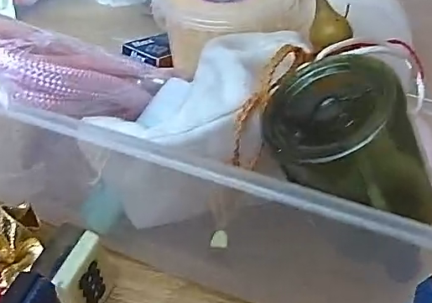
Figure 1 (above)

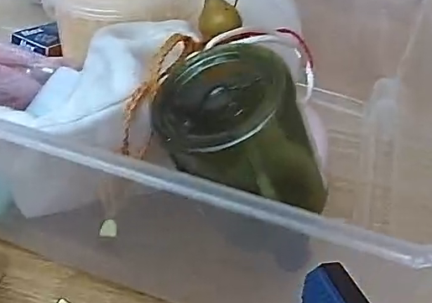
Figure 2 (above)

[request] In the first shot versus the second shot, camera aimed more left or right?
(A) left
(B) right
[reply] A
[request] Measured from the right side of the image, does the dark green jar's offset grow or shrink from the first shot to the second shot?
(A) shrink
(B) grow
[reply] B
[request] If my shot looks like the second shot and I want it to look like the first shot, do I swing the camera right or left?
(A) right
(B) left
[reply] B
